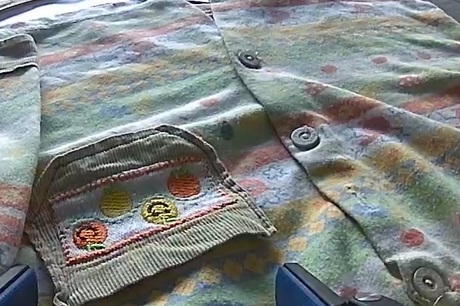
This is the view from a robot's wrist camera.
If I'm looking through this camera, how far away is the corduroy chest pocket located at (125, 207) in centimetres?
19.2
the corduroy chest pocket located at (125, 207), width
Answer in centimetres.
8.3
